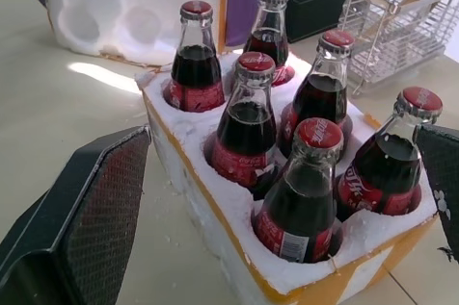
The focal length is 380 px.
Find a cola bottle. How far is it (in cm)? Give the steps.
Pixel: (380, 179)
Edges: (373, 211), (405, 89)
Span in the image = √((405 − 373)² + (211 − 89)²) = 126 px
Actual span ≈ 9.3 cm
Distance from the camera = focal length × actual span / span in the image = 380 × 9.3 / 126 = 28.0 cm
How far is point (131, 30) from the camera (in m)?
0.52
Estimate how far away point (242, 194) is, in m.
0.29
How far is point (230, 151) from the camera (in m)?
0.30
